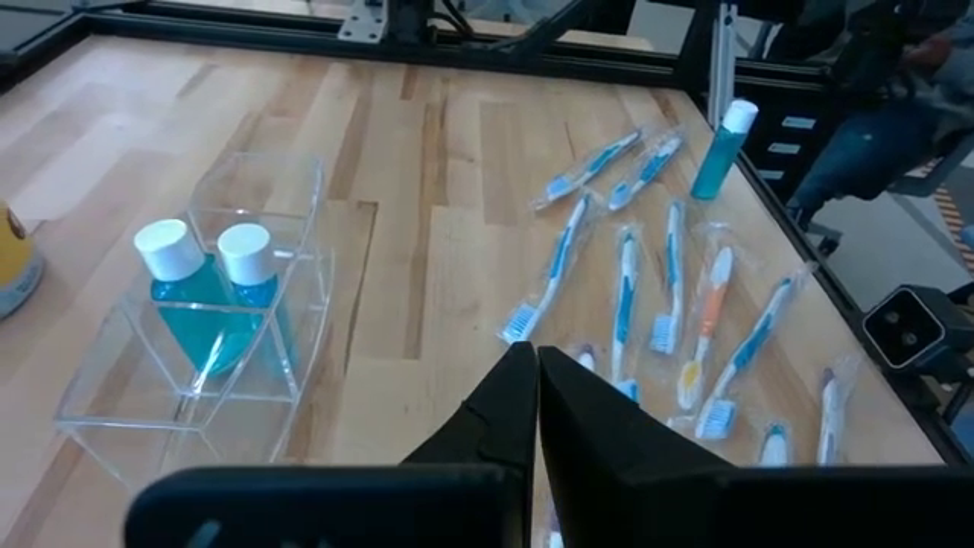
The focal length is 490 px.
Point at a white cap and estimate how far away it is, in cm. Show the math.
Position in the image: (174, 258)
Opposite edges: (154, 223), (185, 277)
Size in pixels = √((185 - 154)² + (277 - 223)²) = 62 px
Real size ≈ 2.8 cm
Depth = focal length · real size / size in pixels = 490 · 2.8 / 62 = 22.1 cm
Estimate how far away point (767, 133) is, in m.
0.69
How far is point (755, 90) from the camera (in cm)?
64.4
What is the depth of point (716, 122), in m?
0.57
